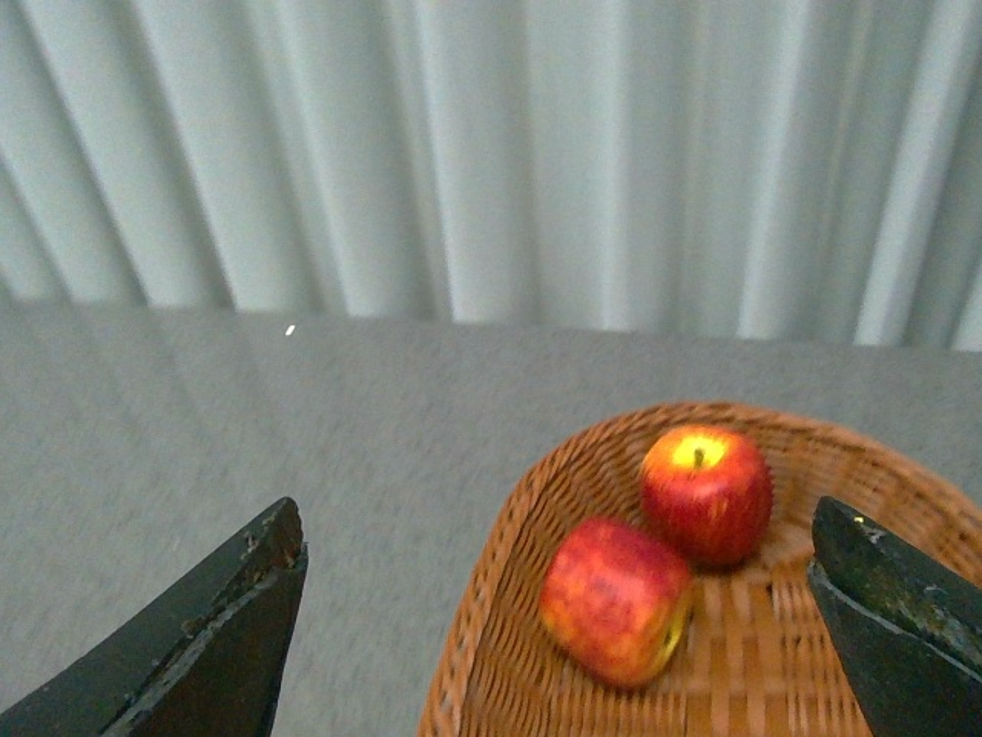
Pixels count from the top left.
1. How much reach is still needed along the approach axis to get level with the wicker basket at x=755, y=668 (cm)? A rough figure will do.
10 cm
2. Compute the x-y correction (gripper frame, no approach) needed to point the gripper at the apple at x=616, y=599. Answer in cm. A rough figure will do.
4 cm to the right / 14 cm down
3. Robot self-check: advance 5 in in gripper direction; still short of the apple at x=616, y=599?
no
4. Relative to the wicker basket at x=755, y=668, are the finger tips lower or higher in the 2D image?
higher
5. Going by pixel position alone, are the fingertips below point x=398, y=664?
no
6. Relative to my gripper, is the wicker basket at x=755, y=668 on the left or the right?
right
